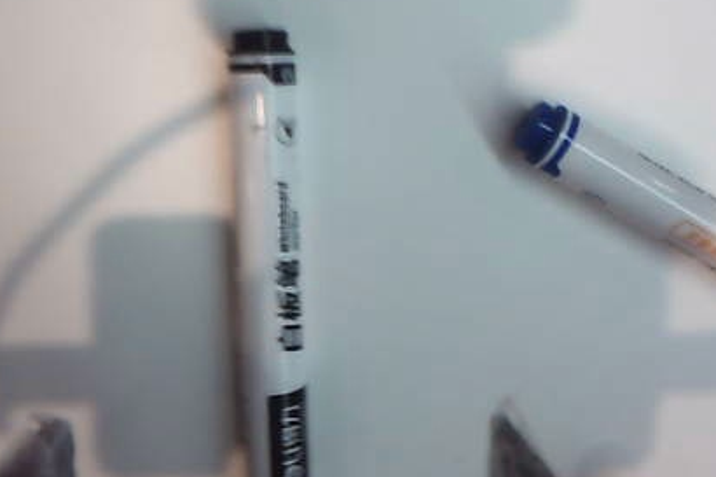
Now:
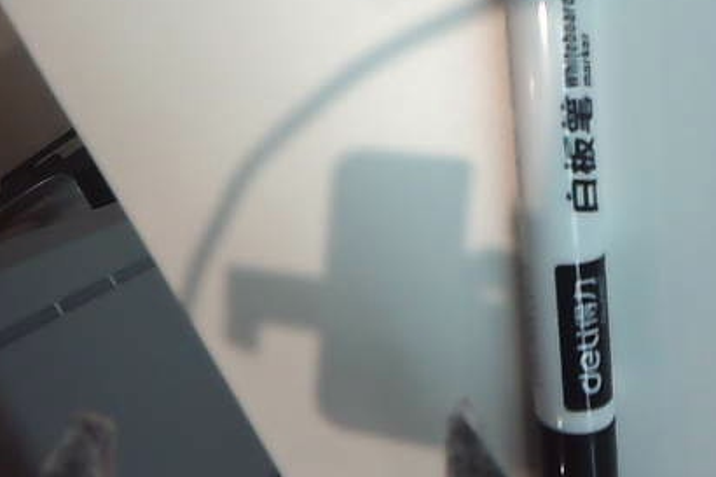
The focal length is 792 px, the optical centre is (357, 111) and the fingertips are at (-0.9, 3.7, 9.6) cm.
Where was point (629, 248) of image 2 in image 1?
[326, 375]
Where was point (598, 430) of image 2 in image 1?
out of view
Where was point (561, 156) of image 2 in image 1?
[274, 306]
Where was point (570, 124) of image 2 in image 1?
[282, 282]
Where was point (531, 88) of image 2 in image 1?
[253, 250]
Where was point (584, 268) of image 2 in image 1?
[290, 396]
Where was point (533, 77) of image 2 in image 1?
[255, 242]
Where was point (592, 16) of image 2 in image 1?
[301, 197]
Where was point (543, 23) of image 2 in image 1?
[264, 201]
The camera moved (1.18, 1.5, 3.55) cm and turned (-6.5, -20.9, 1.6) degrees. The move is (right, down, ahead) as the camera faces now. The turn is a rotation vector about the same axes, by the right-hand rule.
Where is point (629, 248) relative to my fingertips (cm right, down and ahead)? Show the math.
Match in image 1: (326, 375)
Lens distortion: small
Corrected for the turn = (326, 375) rotated by (6.5, 20.9, -1.6) degrees = (627, 286)
Parallax in y = 286 - 248 = 38 px
Pixels from centre = 286 - 111 = 175 px
Depth = (focal length · move down - pixels from centre · move ahead) / parallax = (792 · 1.5 - 175 · 3.55) / 38 = (1188 - 621.25) / 38 = 566.75 / 38 = 14.9 cm
Right of the camera = (x - centre x) · depth / focal length = (629 - 357) · 14.9 / 792 = 5.1 cm
Down from the camera = (y - centre y) · depth / focal length = (248 - 111) · 14.9 / 792 = 2.6 cm
Offset = (right, down, depth) - fingertips = (5.1, 2.6, 14.9) - (-0.9, 3.7, 9.6) = (6.0, -1.1, 5.3) cm
Between the fingers? no
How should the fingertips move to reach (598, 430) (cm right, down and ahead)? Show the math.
Match in image 1: out of view, so can't triangulate
Depth by eye ≈ 14.9 cm
Right of the camera = (x - centre x) · depth / focal length = (598 - 357) · 14.9 / 792 = 4.5 cm
Down from the camera = (y - centre y) · depth / focal length = (430 - 111) · 14.9 / 792 = 6.0 cm
Offset = (right, down, depth) - fingertips = (4.5, 6.0, 14.9) - (-0.9, 3.7, 9.6) = (5.4, 2.3, 5.3) cm
Between the fingers? no
